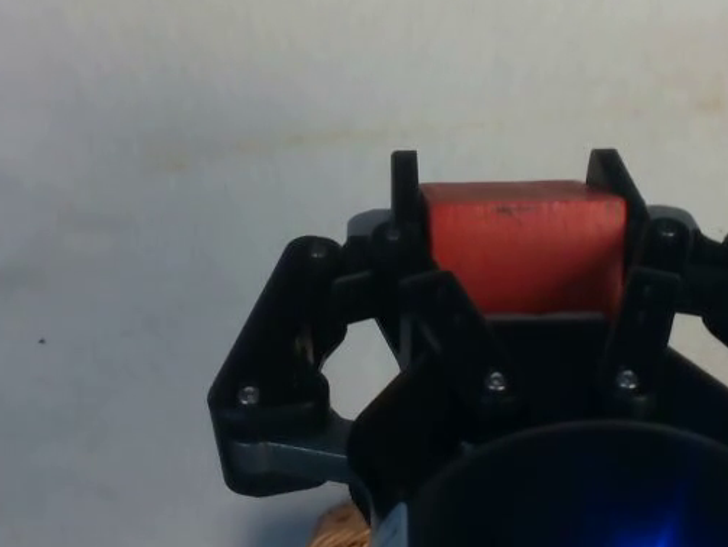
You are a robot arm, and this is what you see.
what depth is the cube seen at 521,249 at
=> ~190 millimeters.
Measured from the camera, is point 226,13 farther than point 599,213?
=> Yes.
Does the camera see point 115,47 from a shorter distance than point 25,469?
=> Yes.
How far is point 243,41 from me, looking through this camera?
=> ~406 millimeters.
